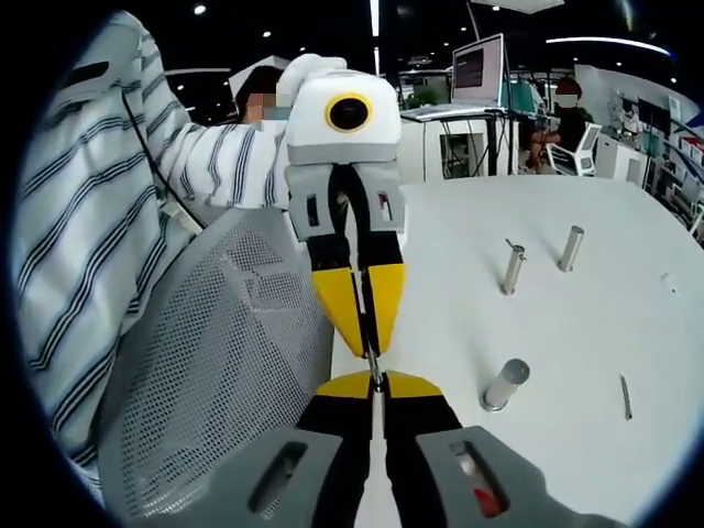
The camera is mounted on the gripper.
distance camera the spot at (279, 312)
24.3 centimetres

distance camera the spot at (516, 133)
148.3 centimetres

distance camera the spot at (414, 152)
182.7 centimetres

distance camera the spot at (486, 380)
17.4 centimetres

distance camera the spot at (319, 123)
11.7 centimetres

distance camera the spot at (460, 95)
61.2 centimetres

